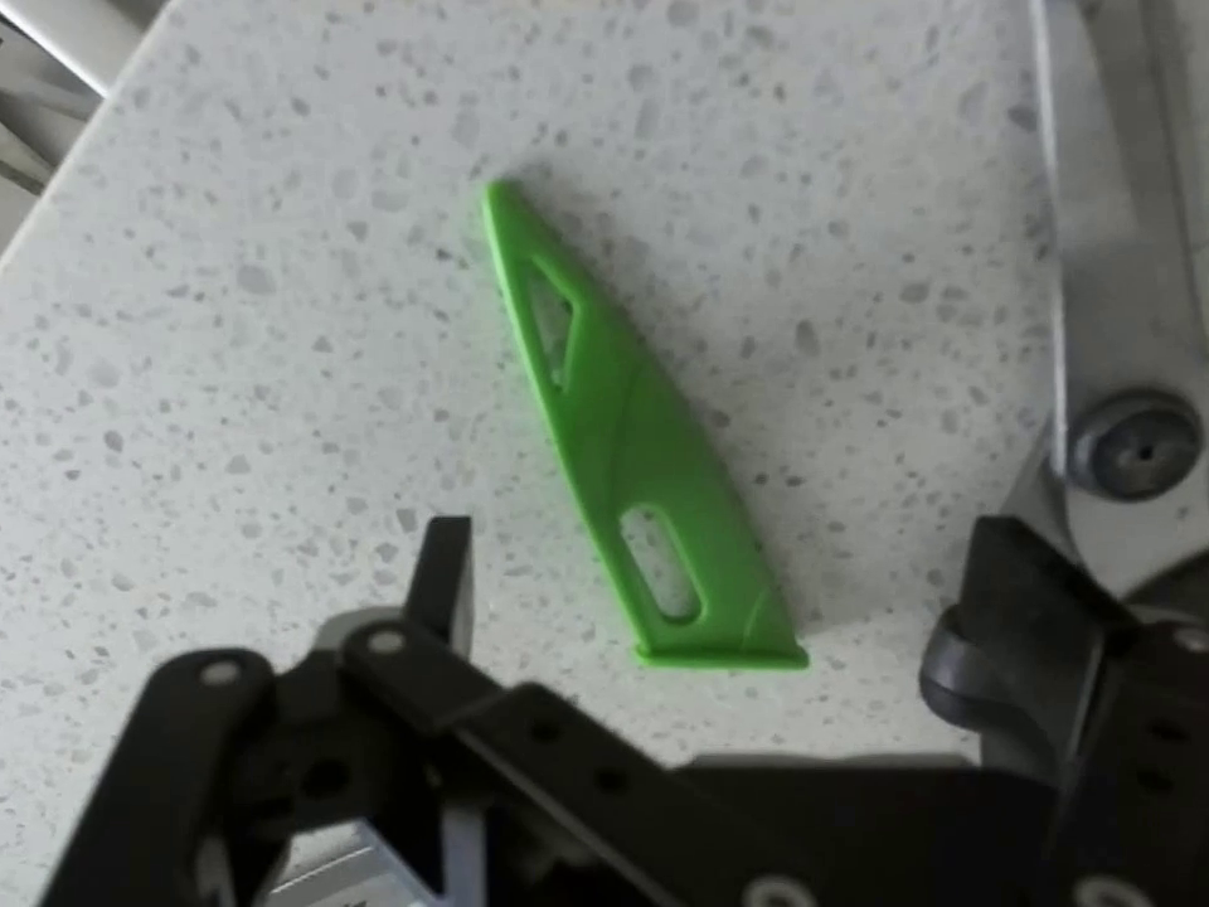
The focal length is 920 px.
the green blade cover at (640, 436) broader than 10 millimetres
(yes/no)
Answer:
yes
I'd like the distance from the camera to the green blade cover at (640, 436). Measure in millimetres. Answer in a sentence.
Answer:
The estimated depth of the green blade cover at (640, 436) from the camera is 154 millimetres.
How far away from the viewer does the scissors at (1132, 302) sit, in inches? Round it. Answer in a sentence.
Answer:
The scissors at (1132, 302) appears at a camera distance of 5 inches.
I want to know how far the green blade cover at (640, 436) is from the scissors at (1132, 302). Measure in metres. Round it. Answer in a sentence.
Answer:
distance from the green blade cover at (640, 436) to the scissors at (1132, 302) is roughly 0.08 metres
